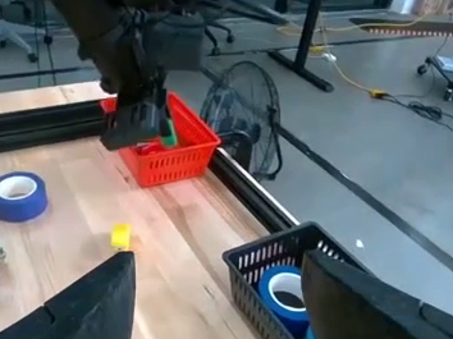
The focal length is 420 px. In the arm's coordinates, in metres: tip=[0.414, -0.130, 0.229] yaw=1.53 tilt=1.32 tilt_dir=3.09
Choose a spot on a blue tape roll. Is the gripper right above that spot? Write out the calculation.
Blue tape roll: at (17, 189)
Going straight down, the gripper lands: below the picture
Gap right in the picture ≈ -0.194 m
Gap up in the picture ≈ 0.309 m
Picture right, in the arm's axes = (cos(yaw), sin(yaw)) = (cos(1.53), sin(1.53)) = (0.041, 0.999)
Picture up, in the arm's axes = (-sin(yaw), cos(yaw)) = (-0.999, 0.041)
Move = gap right × picture right + gap up × picture up = -0.194 × (0.041, 0.999) + 0.309 × (-0.999, 0.041) = (-0.317, -0.181) m
New position = tip + move = (0.414, -0.130) + (-0.317, -0.181) = (0.097, -0.311) m
Distance to move = √((-0.317)² + (-0.181)²) = 0.365 m
Lined up (within 0.02 m)? 0.365 ≥ 0.02, so no
